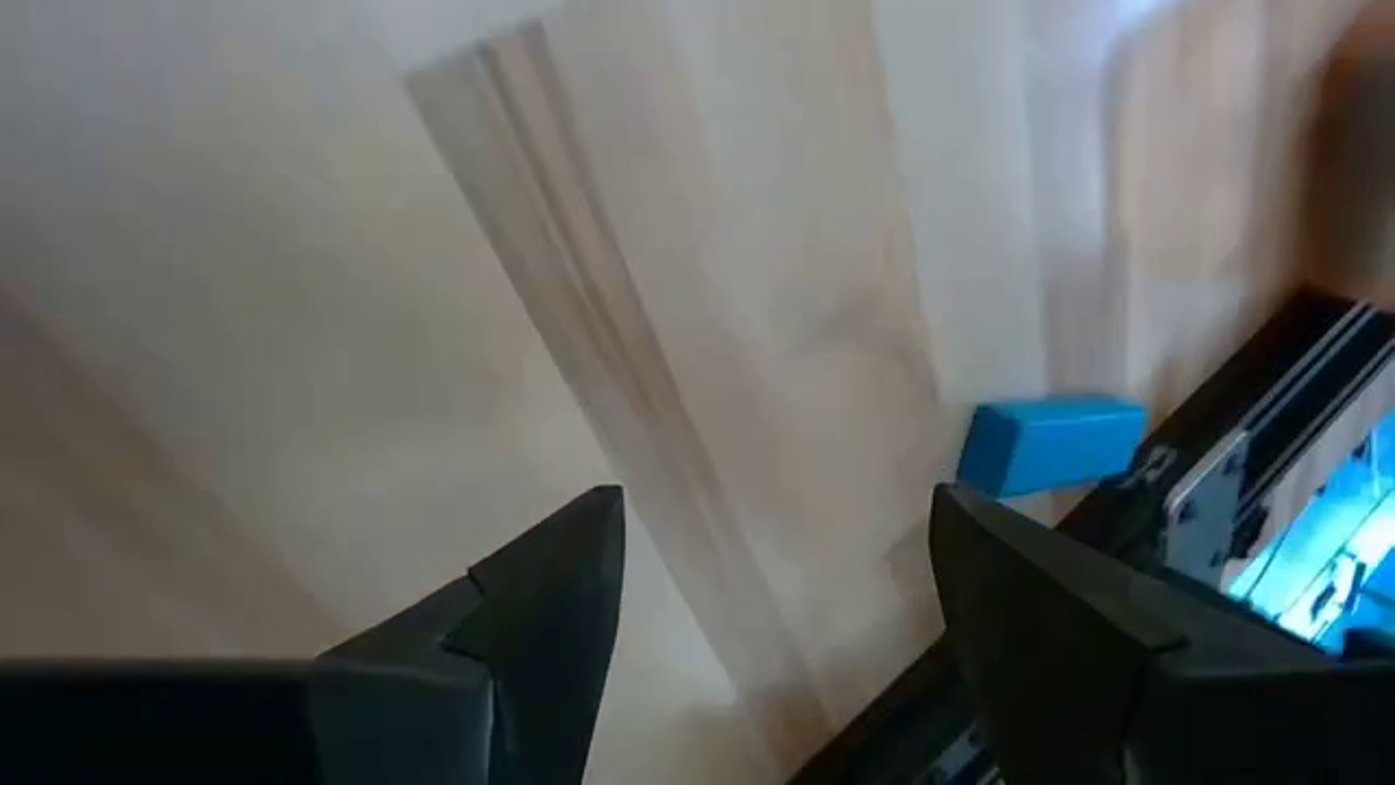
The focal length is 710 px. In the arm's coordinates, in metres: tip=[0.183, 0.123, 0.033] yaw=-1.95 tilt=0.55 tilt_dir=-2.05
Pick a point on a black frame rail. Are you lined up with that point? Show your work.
Black frame rail: at (1315, 356)
Going straight down, the gripper lands at: (654, 421)
Error right in the picture ≈ 0.292 m
Error up in the picture ≈ -0.038 m (measured in the arm's xy plane; from this camera angle, the point appears above the landing spot)
Picture right, in the arm's axes = (cos(yaw), sin(yaw)) = (cos(-1.95), sin(-1.95)) = (-0.370, -0.929)
Picture up, in the arm's axes = (-sin(yaw), cos(yaw)) = (0.929, -0.370)
Move = error right * picture right + error up * picture up = 0.292 * (-0.370, -0.929) + (-0.038) * (0.929, -0.370) = (-0.143, -0.257) m
Target = tip + move = (0.183, 0.123) + (-0.143, -0.257) = (0.040, -0.134) m
Length of the move = sqrt((-0.143)^2 + (-0.257)^2) = 0.294 m
Lined up (within 0.02 m)? 0.294 >= 0.02, so no
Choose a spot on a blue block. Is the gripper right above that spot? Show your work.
Blue block: at (1058, 443)
Going straight down, the gripper lands at: (654, 421)
Error right in the picture ≈ 0.125 m
Error up in the picture ≈ -0.034 m
Picture right, in the arm's axes = (cos(yaw), sin(yaw)) = (cos(-1.95), sin(-1.95)) = (-0.370, -0.929)
Picture up, in the arm's axes = (-sin(yaw), cos(yaw)) = (0.929, -0.370)
Move = error right * picture right + error up * picture up = 0.125 * (-0.370, -0.929) + (-0.034) * (0.929, -0.370) = (-0.078, -0.104) m
Target = tip + move = (0.183, 0.123) + (-0.078, -0.104) = (0.105, 0.019) m
Length of the move = sqrt((-0.078)^2 + (-0.104)^2) = 0.130 m
Lined up (within 0.02 m)? 0.130 >= 0.02, so no
